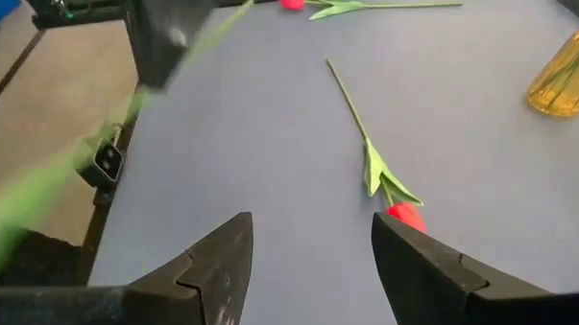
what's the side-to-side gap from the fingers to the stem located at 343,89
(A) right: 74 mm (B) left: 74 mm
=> (A) right: 74 mm
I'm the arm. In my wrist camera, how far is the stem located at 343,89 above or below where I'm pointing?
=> Up: 12 mm
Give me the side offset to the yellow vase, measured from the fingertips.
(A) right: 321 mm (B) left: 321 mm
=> (A) right: 321 mm
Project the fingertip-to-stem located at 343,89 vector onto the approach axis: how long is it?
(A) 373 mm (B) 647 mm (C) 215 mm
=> (A) 373 mm
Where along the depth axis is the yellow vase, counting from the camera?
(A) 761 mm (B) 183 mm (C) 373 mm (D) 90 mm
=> (C) 373 mm
